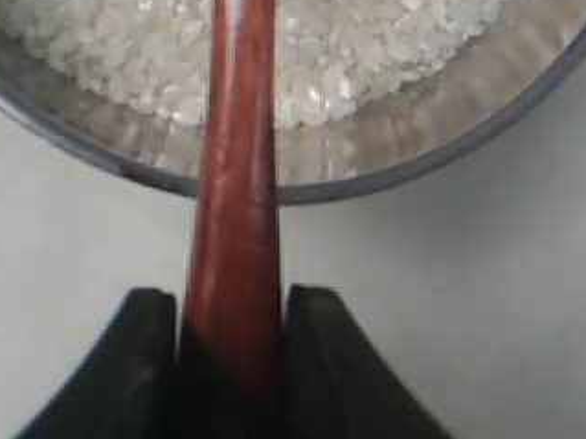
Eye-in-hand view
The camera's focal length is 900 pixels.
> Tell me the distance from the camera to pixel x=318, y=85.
Maybe 16.3 cm.
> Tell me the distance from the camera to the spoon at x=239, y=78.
Maybe 10.4 cm.
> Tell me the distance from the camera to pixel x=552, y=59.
Maybe 15.7 cm.
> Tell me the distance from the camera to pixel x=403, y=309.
Maybe 24.0 cm.
